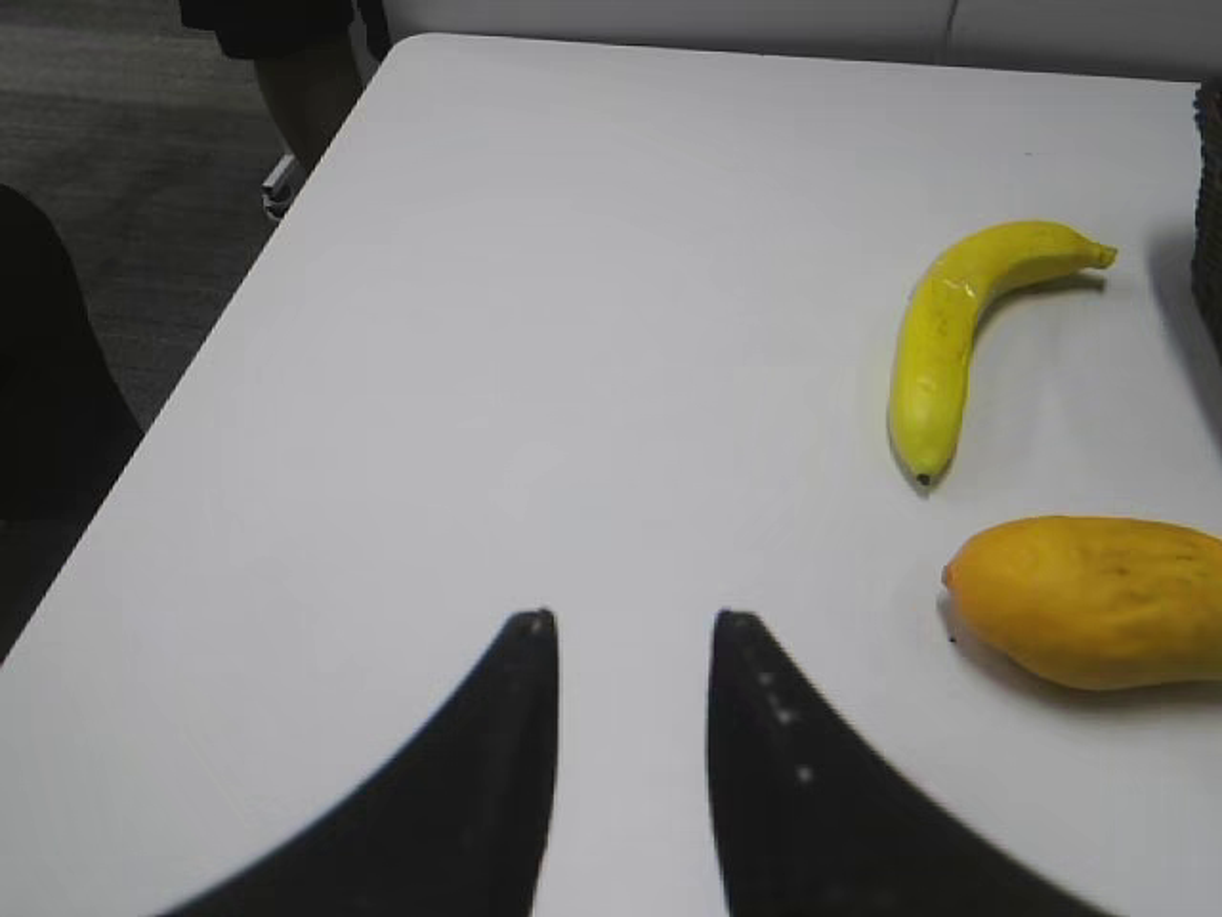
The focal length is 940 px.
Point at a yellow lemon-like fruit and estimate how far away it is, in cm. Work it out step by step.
Pixel: (1096, 602)
Edges: (1082, 518), (1082, 686)
Span in the image = 686 - 518 = 168 px
Physical span ≈ 5.4 cm
Depth = focal length · physical span / span in the image = 940 · 5.4 / 168 = 30.2 cm
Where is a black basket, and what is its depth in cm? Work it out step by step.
Pixel: (1207, 258)
Edges: (1206, 81), (1206, 327)
Span in the image = 327 - 81 = 246 px
Physical span ≈ 11.2 cm
Depth = focal length · physical span / span in the image = 940 · 11.2 / 246 = 42.8 cm
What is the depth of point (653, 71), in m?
0.59
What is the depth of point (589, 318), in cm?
45.5
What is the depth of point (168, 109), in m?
1.99
